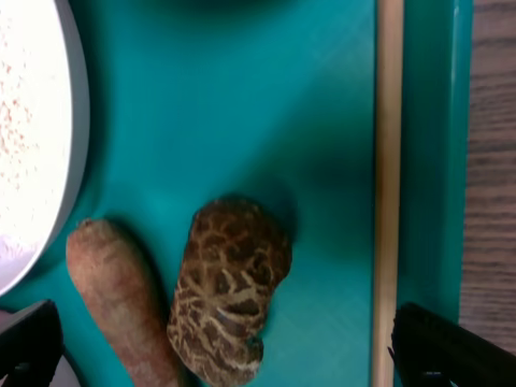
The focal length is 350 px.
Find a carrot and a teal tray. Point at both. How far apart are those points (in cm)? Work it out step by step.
Carrot: at (108, 268), depth ≈ 12.2 cm
Teal tray: at (232, 82), depth ≈ 12.2 cm
Difference in the image plane ≈ 7.8 cm
Depth difference = 12.2 − 12.2 = 0.0 cm
Distance = √(difference in the image plane² + depth difference²) = √(7.8² + 0.0²) = 7.8 cm
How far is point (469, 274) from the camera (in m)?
0.11
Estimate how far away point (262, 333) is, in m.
0.14
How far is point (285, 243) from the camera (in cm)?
11.2
